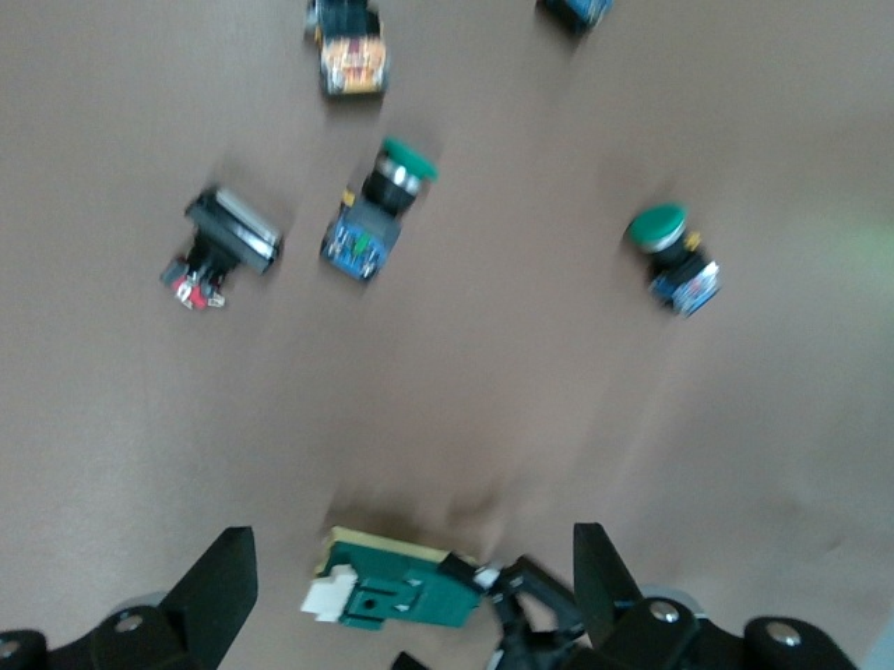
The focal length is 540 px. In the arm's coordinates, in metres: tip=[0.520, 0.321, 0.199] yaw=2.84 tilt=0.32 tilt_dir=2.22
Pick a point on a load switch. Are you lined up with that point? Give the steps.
Load switch: pixel (398, 593)
Spot straight below the gripper: (349, 341)
Offset right in the image ≈ 0.017 m
Offset up in the image ≈ -0.169 m
Image right, in the arm's axes = (cos(yaw), sin(yaw)) = (cos(2.84), sin(2.84)) = (-0.955, 0.297)
Image up, in the arm's axes = (-sin(yaw), cos(yaw)) = (-0.297, -0.955)
Move = offset right × image right + offset up × image up = 0.017 × (-0.955, 0.297) + (-0.169) × (-0.297, -0.955) = (0.034, 0.166) m
Goal = tip + move = (0.520, 0.321) + (0.034, 0.166) = (0.554, 0.487) m
Length of the move = √(0.034² + 0.166²) = 0.169 m
Lined up (within 0.02 m)? 0.169 ≥ 0.02, so no
